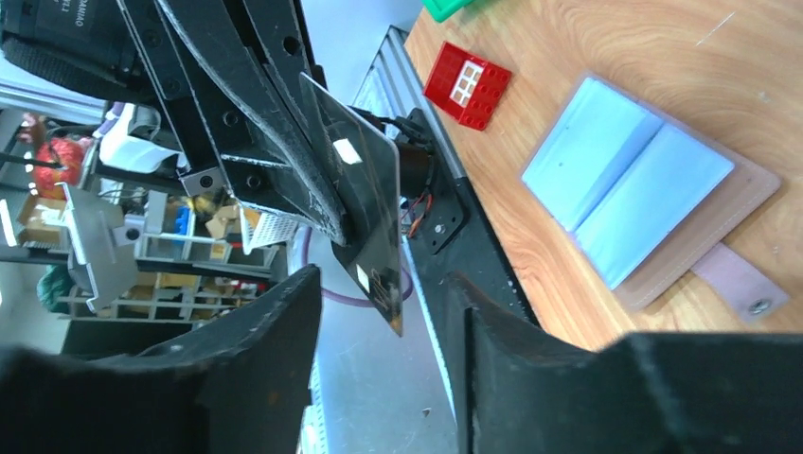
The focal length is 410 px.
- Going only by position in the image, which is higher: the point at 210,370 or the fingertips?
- the fingertips
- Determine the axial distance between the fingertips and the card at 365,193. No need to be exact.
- approximately 1 cm
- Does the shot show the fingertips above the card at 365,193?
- no
